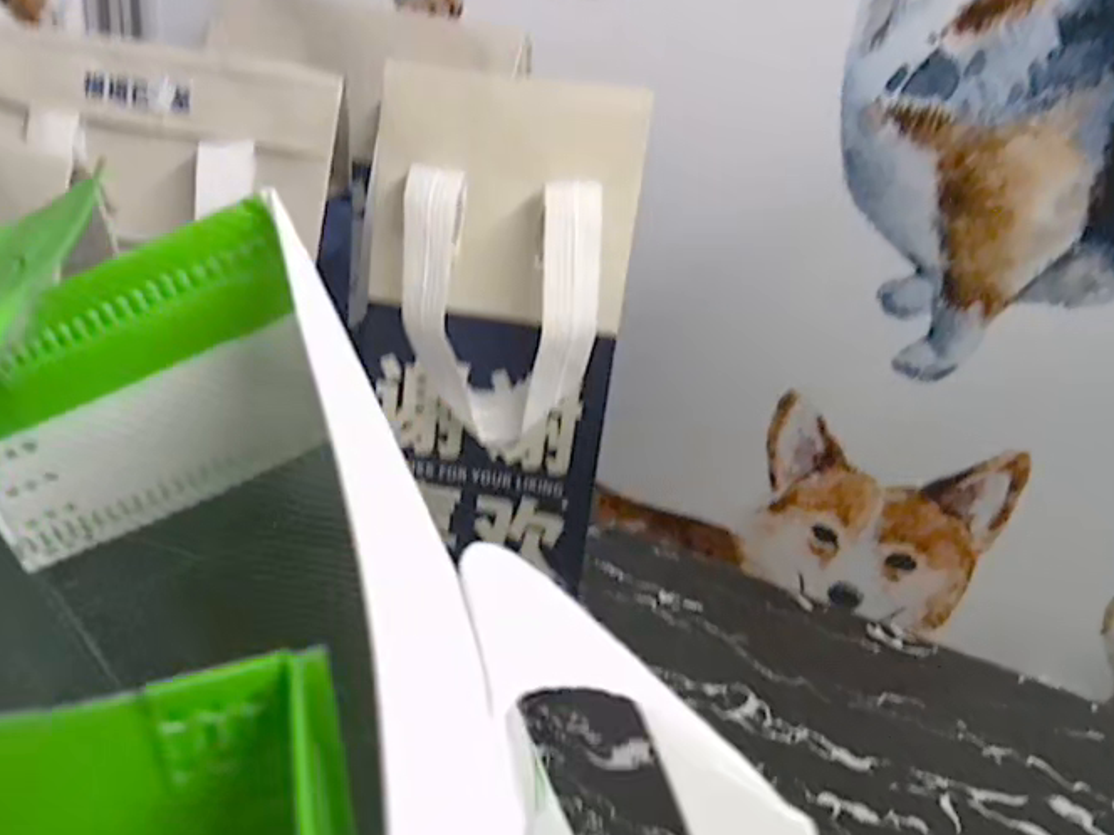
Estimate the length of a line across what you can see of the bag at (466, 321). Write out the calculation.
Real size ~ 11.5 cm
Endpoints: (366, 309), (613, 339)
Size in pixels = sqrt((613 - 366)**2 + (339 - 309)**2) = 249 px
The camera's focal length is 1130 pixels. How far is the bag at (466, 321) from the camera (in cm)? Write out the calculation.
Depth = focal length * real size / size in pixels = 1130 * 11.5 / 249 = 52.2 cm
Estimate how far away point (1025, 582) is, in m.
0.68
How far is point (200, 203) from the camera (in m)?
0.51
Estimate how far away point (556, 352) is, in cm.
49.9
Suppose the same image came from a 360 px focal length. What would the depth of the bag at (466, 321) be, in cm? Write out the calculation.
Depth = focal length * real size / size in pixels = 360 * 11.5 / 249 = 16.6 cm
